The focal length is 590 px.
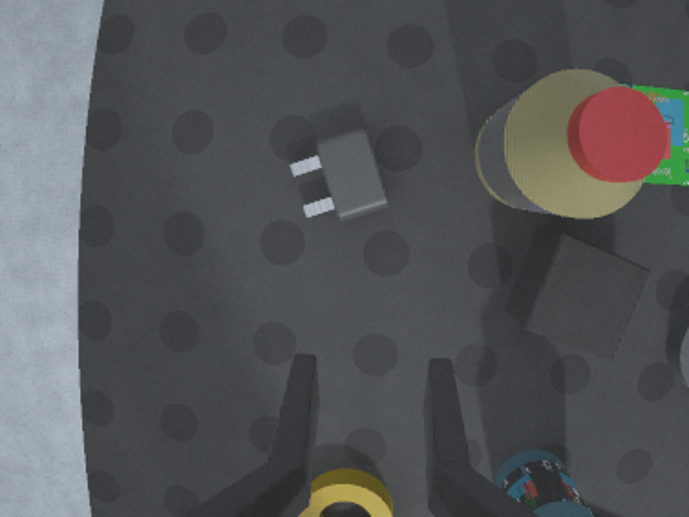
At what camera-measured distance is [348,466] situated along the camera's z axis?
32.0 cm

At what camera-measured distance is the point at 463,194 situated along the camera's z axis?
0.978ft

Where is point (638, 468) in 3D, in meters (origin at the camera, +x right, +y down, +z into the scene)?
(0.178, 0.126, 0.307)

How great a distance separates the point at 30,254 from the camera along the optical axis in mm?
1288

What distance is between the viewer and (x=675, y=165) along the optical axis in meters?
0.285

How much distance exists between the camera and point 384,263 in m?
0.305

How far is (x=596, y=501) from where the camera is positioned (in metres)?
0.312

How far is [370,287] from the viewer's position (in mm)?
307

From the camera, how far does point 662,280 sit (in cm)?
29.4

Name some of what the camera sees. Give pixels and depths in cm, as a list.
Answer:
- plug (346, 176): 28.6 cm
- bottle (571, 145): 17.4 cm

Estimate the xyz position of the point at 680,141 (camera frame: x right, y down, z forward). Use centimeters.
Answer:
(18.4, -6.9, 28.3)
